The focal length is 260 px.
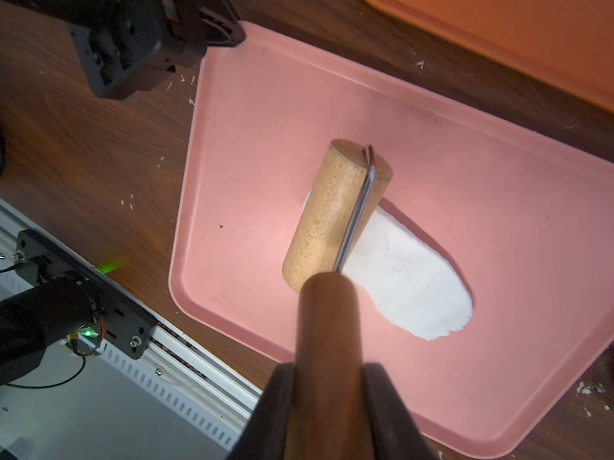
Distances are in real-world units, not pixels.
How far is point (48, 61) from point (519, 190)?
1.496 feet

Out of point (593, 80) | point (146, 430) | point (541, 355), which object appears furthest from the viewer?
point (146, 430)

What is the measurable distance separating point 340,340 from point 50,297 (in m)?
0.382

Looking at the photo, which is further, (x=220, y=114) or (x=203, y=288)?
(x=203, y=288)

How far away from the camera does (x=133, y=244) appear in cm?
30.3

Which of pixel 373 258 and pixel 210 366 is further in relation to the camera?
pixel 210 366

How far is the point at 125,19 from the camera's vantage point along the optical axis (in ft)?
0.439

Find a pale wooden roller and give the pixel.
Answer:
[331, 215]

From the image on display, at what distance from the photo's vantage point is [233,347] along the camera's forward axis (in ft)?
1.007

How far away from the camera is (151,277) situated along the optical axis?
310 mm

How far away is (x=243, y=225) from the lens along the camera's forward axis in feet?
0.854

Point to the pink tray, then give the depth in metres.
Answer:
(515, 198), 0.201 metres

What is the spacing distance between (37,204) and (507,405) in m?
0.564

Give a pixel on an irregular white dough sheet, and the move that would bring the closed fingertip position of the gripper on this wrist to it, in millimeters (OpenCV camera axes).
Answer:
(407, 279), offset (87, -10, 134)

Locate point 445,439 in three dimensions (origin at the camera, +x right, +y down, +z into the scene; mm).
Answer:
(144, 203, 265)

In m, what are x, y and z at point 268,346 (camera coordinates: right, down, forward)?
(-0.042, 0.122, 0.289)

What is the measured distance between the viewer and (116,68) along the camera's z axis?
144mm

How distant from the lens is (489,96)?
19.0 centimetres

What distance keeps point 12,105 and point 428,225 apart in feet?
1.504

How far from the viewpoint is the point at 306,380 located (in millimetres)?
75
